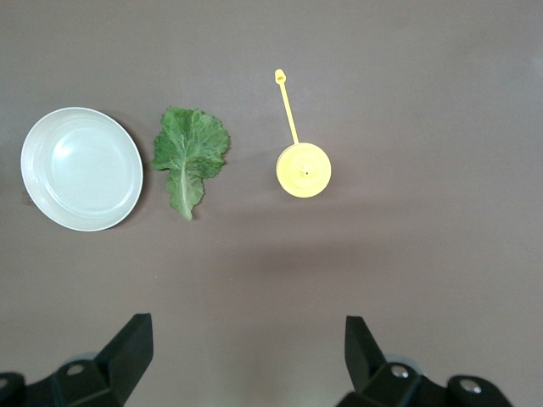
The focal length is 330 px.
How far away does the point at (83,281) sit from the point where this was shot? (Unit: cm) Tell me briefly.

The estimated depth of the point at (83,281) from the camera is 58.0 cm.

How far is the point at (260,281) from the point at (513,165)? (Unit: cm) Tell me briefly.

The estimated distance from the point at (513,165) to the point at (260,281) is 45.6 cm.

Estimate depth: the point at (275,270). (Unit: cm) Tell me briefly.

The distance between the lens and the point at (275,270) is 56.5 cm.

